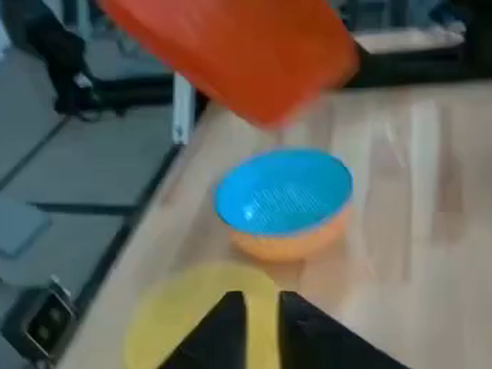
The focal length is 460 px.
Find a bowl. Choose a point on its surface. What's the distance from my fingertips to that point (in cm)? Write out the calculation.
Where the fingertips would meet: at (271, 320), depth ≈ 10.9 cm
Bowl: at (283, 192), depth ≈ 44.7 cm
Forward = object depth - fingertip depth = 44.7 - 10.9 = 33.8 cm
Right of the fingertips ≈ 4.4 cm
Down from the fingertips ≈ -6.7 cm
Distance = √(forward² + right² + down²) = √(33.8² + 4.4² + (-6.7)²) = 34.7 cm
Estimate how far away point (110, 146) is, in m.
2.731
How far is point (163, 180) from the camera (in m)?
0.561
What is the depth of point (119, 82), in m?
0.791
